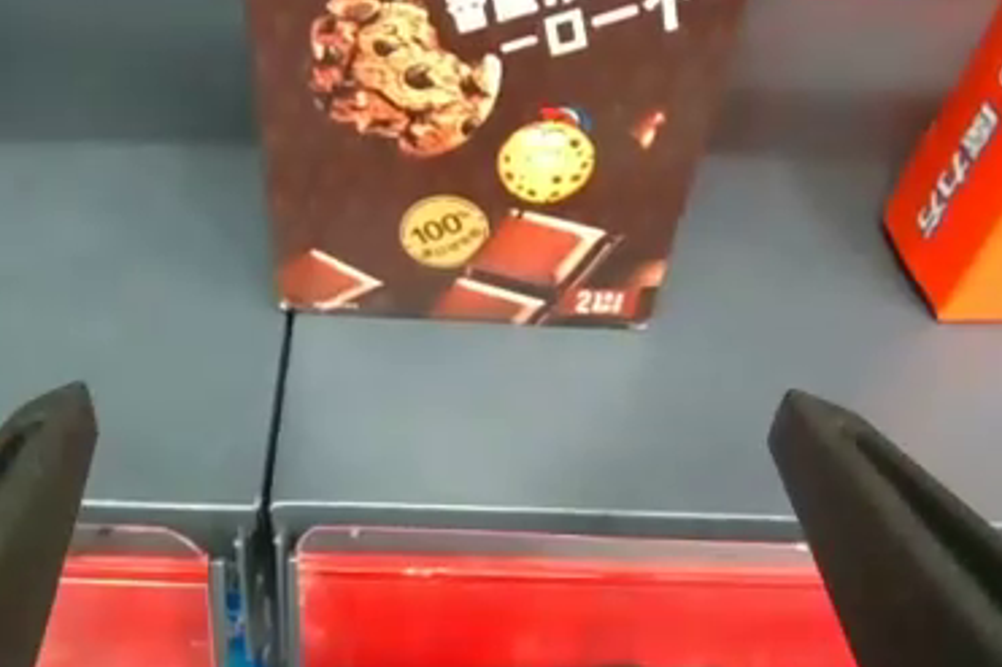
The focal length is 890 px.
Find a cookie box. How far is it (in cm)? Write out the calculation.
Pixel: (492, 87)
Edge pixels: (266, 141), (703, 141)
Span in pixels = 703 − 266 = 437 px
Real span ≈ 9.2 cm
Depth = focal length × real span / span in pixels = 890 × 9.2 / 437 = 18.7 cm
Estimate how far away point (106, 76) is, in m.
0.296
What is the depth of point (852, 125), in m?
0.280
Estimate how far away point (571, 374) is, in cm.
21.5
